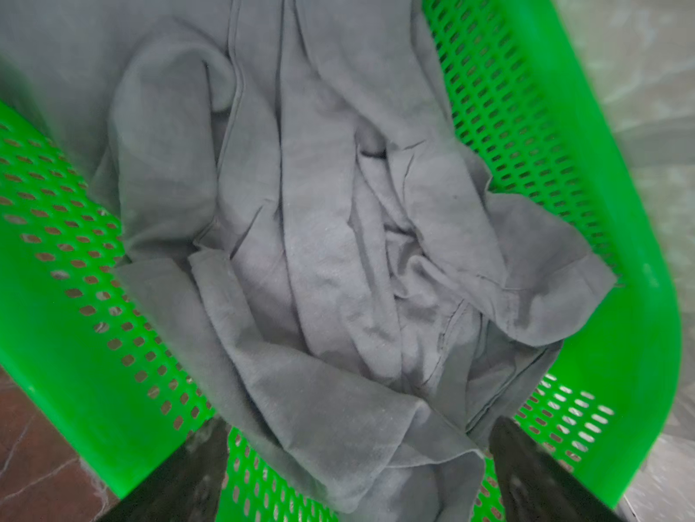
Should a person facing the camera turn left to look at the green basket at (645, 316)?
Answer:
Yes.
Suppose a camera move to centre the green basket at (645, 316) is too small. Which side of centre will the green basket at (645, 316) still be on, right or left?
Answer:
Right.
